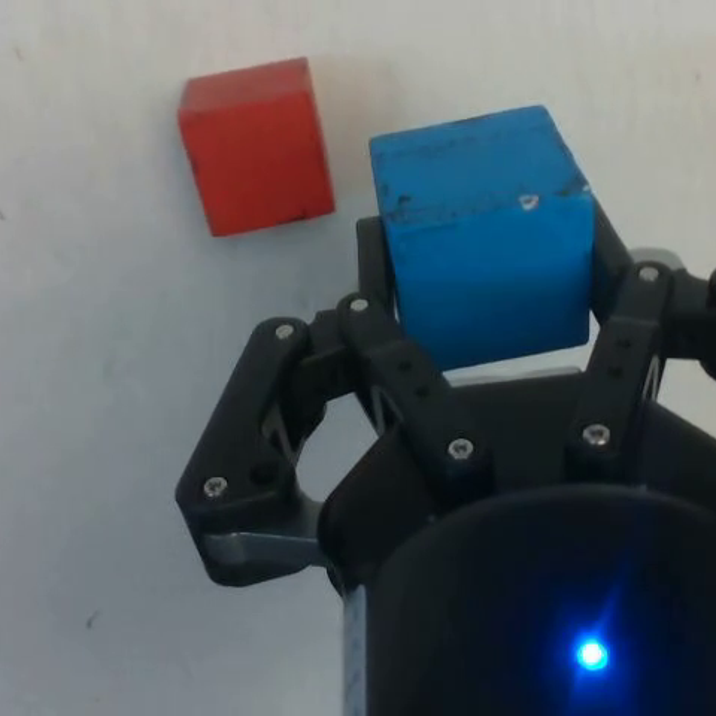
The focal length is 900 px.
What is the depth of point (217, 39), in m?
0.361
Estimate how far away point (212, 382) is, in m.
0.445
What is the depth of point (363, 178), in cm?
39.6
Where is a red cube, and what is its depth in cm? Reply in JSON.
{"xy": [255, 145], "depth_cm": 33.1}
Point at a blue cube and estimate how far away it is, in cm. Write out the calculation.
Pixel: (484, 230)
Edges: (389, 257), (596, 218)
Apparent size = √((596 − 389)² + (257 − 218)²) = 211 px
Real size ≈ 4.6 cm
Depth = focal length × real size / apparent size = 900 × 4.6 / 211 = 19.6 cm
